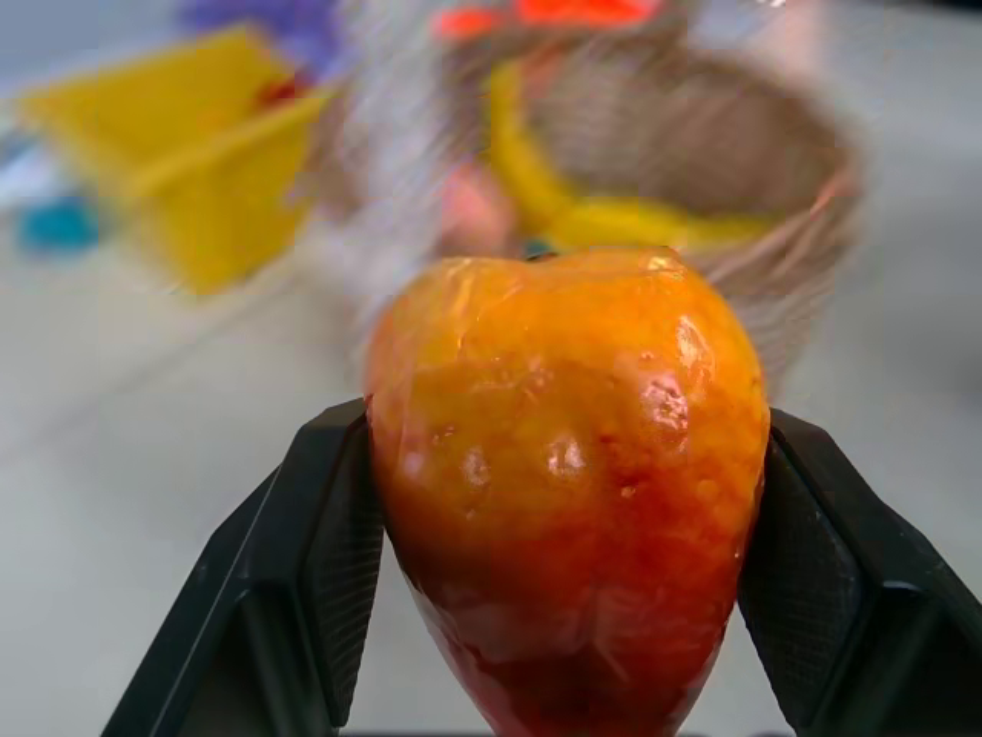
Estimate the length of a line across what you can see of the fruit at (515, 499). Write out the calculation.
Actual size ≈ 4.5 cm
Edge pixels: (385, 508), (758, 485)
Apparent size = √((758 − 385)² + (508 − 485)²) = 374 px
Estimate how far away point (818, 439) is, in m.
0.08
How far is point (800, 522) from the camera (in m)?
0.07
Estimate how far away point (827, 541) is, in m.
0.06
